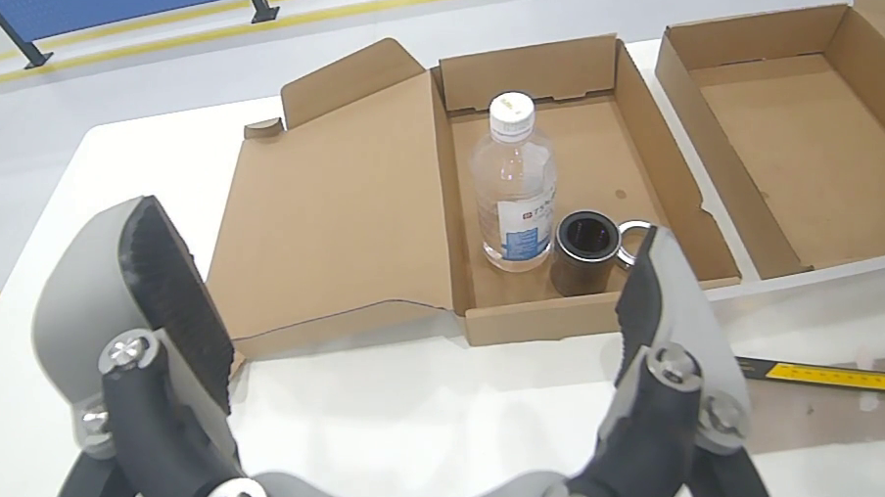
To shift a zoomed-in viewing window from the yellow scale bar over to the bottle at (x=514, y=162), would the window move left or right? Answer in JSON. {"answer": "left"}
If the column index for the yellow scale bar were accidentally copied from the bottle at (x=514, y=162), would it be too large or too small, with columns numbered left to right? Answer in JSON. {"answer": "too small"}
